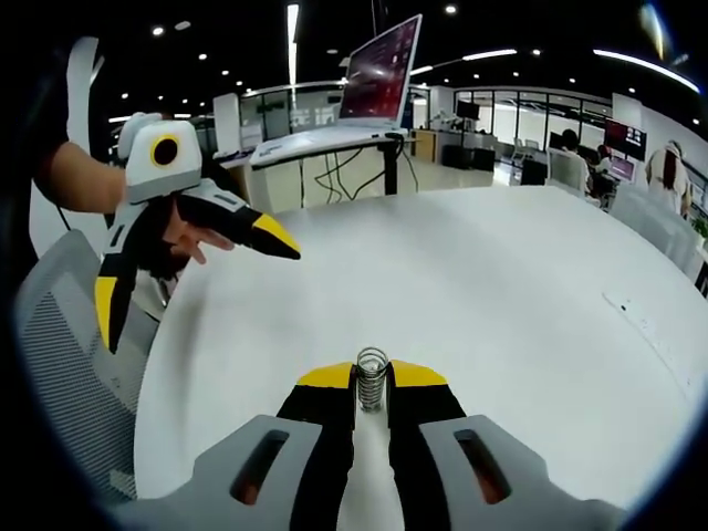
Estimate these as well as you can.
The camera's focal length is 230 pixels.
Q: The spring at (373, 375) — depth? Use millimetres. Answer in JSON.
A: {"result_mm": 115}
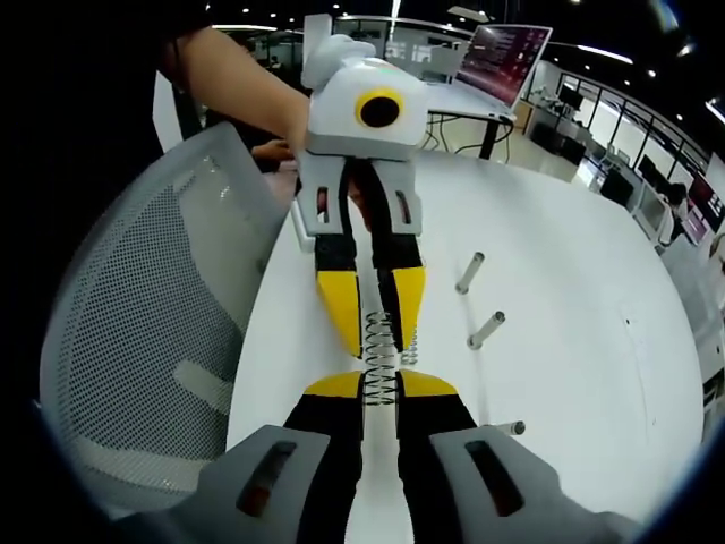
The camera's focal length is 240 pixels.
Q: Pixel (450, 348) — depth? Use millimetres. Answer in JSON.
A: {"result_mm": 222}
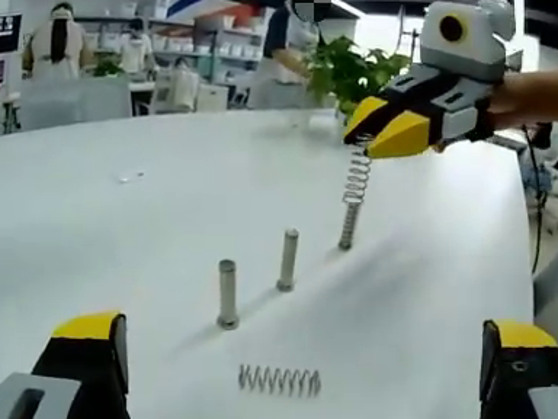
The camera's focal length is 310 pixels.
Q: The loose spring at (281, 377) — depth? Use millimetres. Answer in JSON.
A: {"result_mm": 184}
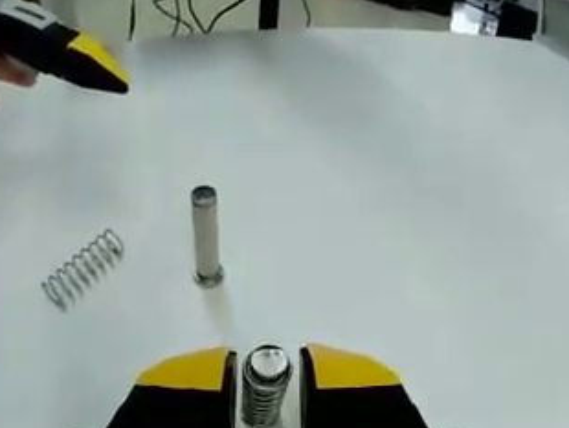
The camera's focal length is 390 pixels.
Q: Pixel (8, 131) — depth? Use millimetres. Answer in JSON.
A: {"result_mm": 291}
